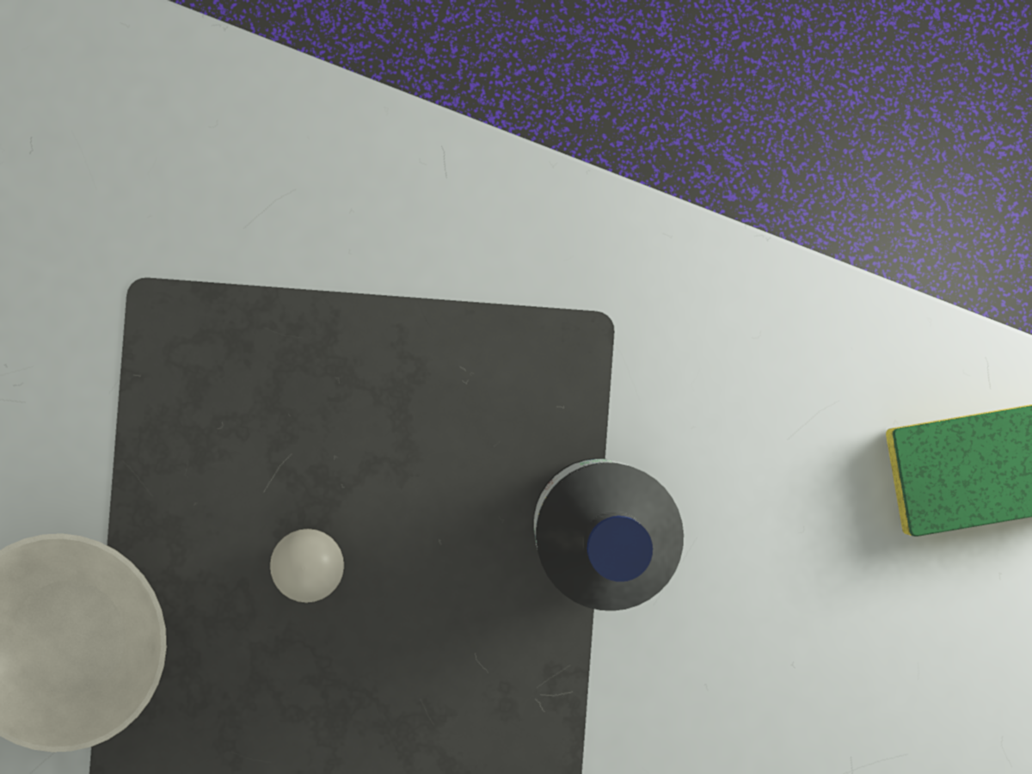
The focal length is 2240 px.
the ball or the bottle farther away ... the ball
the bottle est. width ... 0.08 metres
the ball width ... 0.04 metres
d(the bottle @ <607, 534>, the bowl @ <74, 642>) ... 0.43 metres
